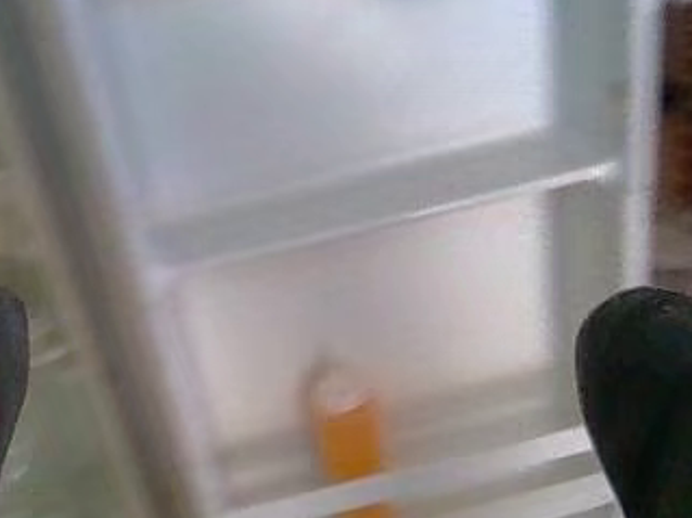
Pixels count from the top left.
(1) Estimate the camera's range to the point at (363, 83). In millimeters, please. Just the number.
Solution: 593
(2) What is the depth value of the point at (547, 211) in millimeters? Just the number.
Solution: 674
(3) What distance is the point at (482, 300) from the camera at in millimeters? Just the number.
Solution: 712
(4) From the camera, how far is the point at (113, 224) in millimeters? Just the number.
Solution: 529
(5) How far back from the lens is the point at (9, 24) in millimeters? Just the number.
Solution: 510
